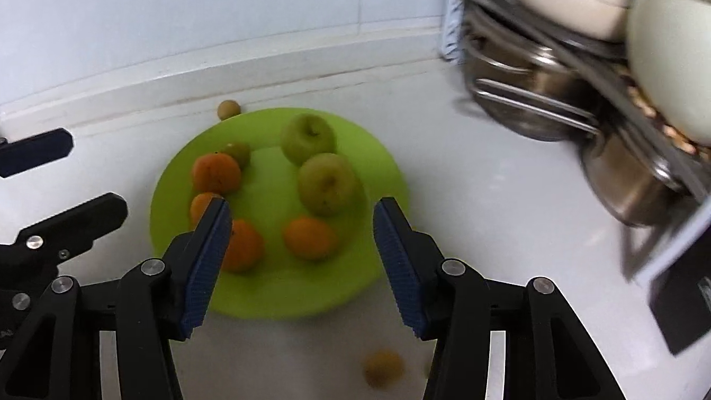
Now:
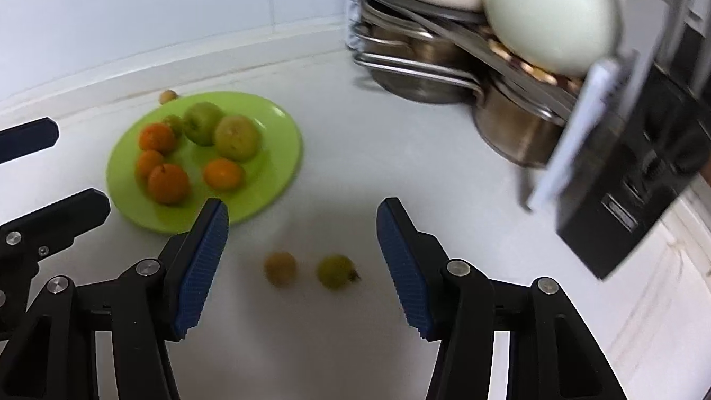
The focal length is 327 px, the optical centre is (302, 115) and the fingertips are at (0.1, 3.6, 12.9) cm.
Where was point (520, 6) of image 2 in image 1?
[677, 59]
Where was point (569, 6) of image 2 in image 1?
out of view
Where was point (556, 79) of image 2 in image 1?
[695, 149]
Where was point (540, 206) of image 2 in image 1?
[645, 279]
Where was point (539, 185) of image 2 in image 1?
[654, 259]
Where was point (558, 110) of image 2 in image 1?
[684, 178]
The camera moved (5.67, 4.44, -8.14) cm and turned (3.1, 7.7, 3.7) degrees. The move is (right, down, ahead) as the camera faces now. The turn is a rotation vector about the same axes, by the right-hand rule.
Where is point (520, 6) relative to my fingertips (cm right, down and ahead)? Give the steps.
Same point in image 1: (677, 59)
Lens distortion: too large to triangulate
Depth ~ 22.1 cm
Right of the camera ~ 18.5 cm
Down from the camera ~ -9.3 cm
Offset = (right, down, depth) - fingertips = (18.5, -9.3, 22.1) - (0.1, 3.6, 12.9) = (18.4, -12.9, 9.2) cm
Between the fingers? no
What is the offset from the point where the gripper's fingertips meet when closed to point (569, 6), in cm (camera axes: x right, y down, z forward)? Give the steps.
Same point in image 1: out of view, so can't triangulate
Depth ~ 18.3 cm
Right of the camera ~ 21.2 cm
Down from the camera ~ -8.7 cm
Offset = (right, down, depth) - fingertips = (21.2, -8.7, 18.3) - (0.1, 3.6, 12.9) = (21.1, -12.3, 5.4) cm
Between the fingers? no
